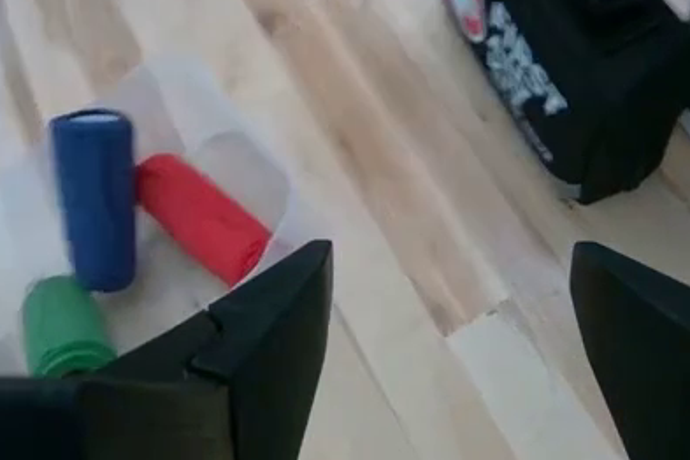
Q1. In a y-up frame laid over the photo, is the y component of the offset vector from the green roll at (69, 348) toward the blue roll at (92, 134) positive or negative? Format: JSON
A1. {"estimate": "positive"}

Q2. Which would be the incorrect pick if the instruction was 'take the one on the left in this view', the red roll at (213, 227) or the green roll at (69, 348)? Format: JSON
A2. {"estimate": "the red roll"}

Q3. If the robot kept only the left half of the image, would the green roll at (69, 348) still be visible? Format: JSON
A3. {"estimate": "yes"}

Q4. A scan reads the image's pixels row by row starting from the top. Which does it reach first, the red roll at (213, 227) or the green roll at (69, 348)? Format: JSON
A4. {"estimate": "the red roll"}

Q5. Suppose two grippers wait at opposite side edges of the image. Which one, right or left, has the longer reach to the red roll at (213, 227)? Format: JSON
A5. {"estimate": "right"}

